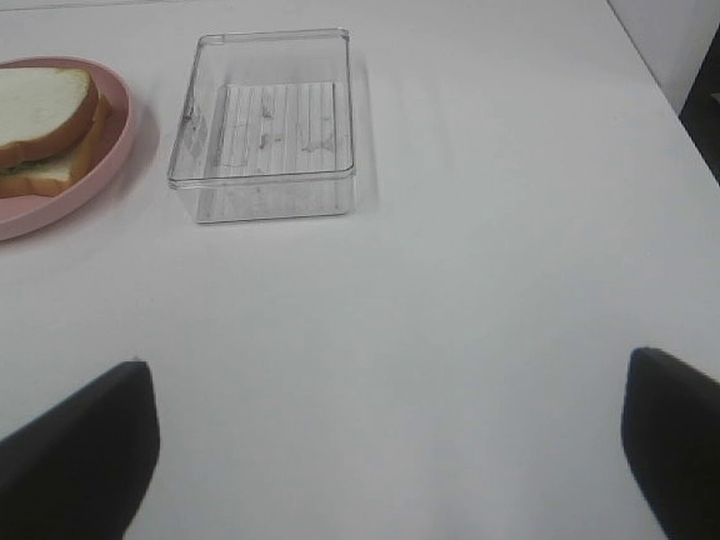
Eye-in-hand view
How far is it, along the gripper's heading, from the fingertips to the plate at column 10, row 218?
32.6cm
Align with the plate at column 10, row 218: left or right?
left
